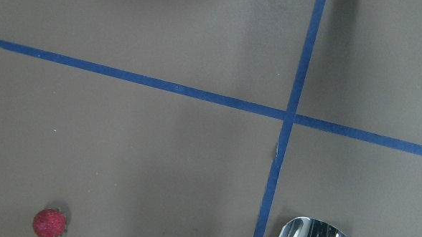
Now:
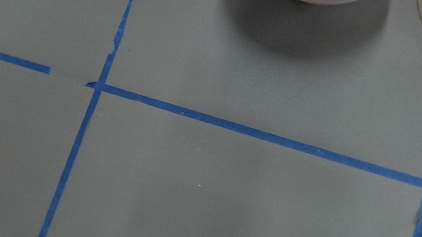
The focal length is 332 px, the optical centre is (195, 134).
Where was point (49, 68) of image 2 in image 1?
out of view
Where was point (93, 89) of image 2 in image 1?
out of view
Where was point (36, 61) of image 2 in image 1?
out of view
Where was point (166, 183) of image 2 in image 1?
[22, 129]
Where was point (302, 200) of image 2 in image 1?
[159, 139]
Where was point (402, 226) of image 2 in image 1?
[259, 161]
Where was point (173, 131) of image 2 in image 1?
[29, 75]
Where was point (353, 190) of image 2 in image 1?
[211, 127]
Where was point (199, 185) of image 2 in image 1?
[55, 130]
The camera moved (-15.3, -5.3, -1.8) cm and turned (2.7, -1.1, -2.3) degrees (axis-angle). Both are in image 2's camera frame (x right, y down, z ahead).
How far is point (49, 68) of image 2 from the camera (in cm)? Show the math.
Same point in image 1: out of view, so can't triangulate
Estimated depth ≈ 43.2 cm
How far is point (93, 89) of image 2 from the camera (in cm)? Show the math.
Same point in image 1: out of view, so can't triangulate
Estimated depth ≈ 42.1 cm
